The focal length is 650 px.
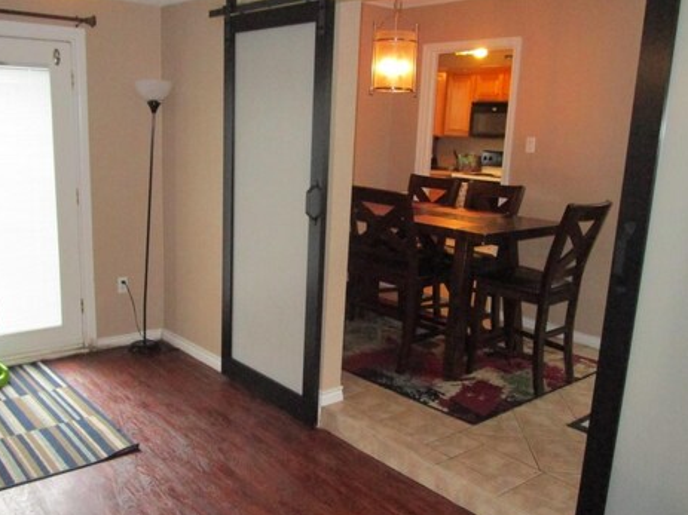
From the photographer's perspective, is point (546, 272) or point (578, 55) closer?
point (546, 272)

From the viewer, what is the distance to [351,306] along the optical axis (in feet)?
15.4

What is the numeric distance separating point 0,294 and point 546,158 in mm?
3644

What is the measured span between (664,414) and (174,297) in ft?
10.3

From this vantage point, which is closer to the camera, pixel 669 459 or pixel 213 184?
pixel 669 459

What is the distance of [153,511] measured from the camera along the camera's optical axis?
248 cm

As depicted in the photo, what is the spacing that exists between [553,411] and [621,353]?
133cm

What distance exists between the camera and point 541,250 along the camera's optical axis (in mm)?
4650

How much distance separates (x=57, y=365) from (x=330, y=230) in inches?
80.5

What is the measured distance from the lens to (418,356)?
13.1 feet

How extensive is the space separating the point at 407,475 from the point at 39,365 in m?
2.39

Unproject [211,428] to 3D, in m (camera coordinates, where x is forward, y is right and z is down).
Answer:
(3.18, -0.66, 0.85)

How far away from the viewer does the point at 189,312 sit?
4.17 meters

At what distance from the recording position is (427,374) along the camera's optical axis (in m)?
3.68

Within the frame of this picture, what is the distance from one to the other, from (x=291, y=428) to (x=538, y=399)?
1.28 meters

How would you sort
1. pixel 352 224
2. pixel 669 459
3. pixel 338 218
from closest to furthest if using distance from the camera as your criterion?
pixel 669 459, pixel 338 218, pixel 352 224

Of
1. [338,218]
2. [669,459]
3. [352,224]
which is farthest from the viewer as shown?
[352,224]

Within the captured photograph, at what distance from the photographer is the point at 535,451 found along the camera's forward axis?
9.45 feet

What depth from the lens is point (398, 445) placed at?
2876mm

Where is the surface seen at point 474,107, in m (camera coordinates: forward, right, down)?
(7.16, 1.40, -1.61)

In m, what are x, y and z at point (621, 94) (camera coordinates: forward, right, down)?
(4.16, 1.71, -1.01)

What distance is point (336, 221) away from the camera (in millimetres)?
3093
